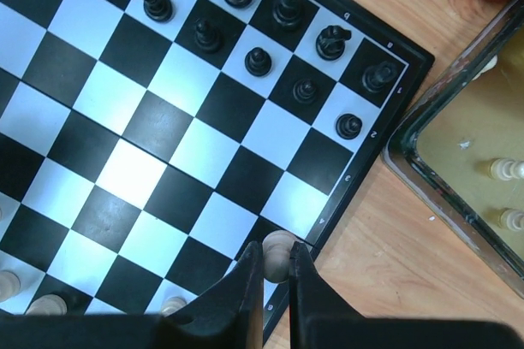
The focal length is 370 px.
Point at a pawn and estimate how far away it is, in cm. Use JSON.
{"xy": [508, 168], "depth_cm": 24.2}
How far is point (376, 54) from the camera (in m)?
0.224
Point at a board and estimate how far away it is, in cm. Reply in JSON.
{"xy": [147, 156], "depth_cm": 22.0}
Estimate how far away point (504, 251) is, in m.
0.216
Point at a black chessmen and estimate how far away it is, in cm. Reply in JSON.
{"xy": [334, 34], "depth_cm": 20.6}
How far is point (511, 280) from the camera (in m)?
0.247
